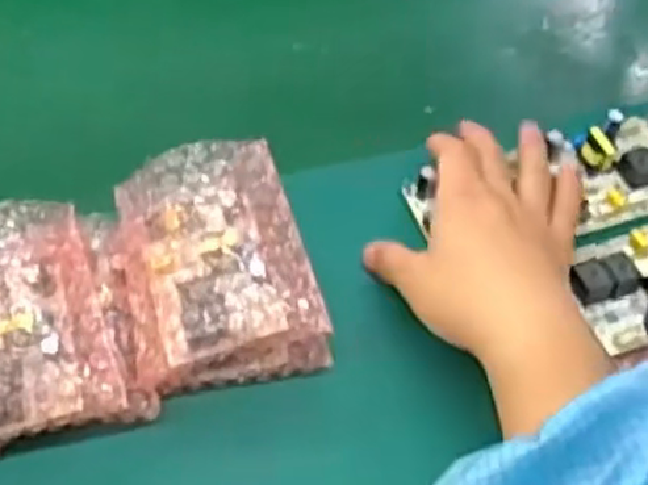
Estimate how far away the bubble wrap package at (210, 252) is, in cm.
46.8
